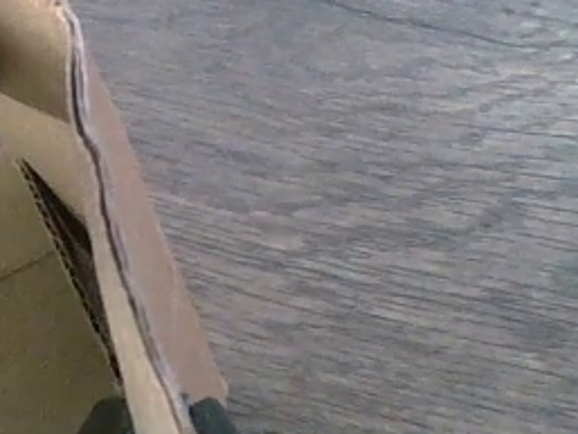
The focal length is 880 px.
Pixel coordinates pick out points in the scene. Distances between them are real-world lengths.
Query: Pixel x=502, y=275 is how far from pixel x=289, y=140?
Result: roughly 1.9 inches
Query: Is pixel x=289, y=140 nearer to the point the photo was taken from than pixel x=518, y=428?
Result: no
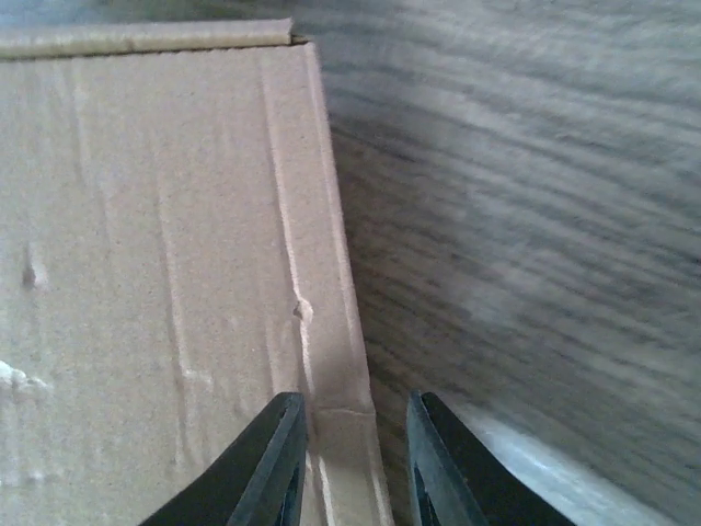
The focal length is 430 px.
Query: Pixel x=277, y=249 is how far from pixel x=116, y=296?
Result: roughly 1.4 inches
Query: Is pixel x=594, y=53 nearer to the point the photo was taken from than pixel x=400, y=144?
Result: yes
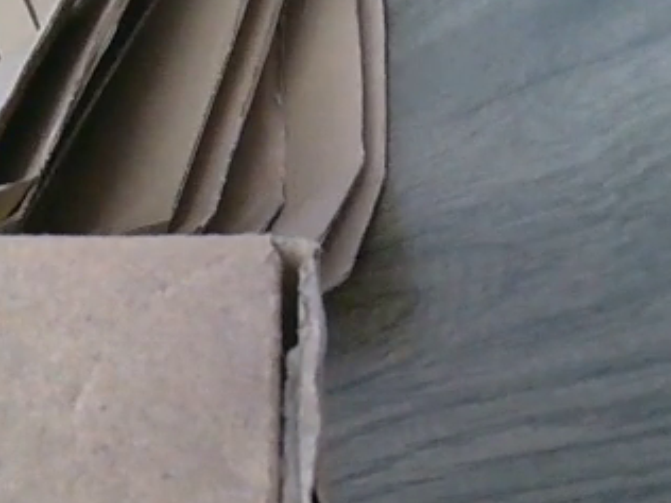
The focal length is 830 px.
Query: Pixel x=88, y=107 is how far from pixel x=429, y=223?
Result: roughly 7.1 inches
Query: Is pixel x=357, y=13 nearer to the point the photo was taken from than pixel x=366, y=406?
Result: no
